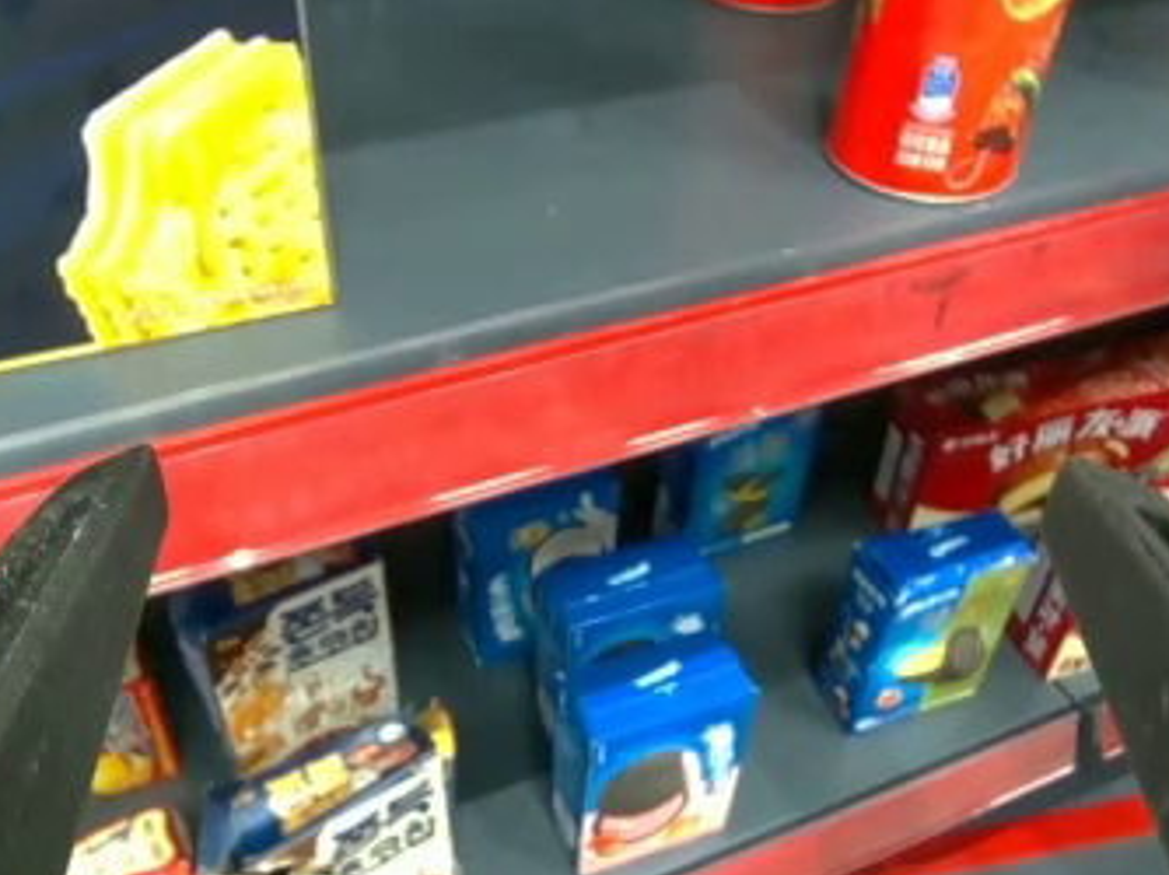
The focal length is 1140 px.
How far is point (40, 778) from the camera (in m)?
0.09
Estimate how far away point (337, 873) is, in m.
0.55
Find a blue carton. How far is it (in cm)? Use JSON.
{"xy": [736, 477], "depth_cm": 77.7}
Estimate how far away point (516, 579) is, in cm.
69.6
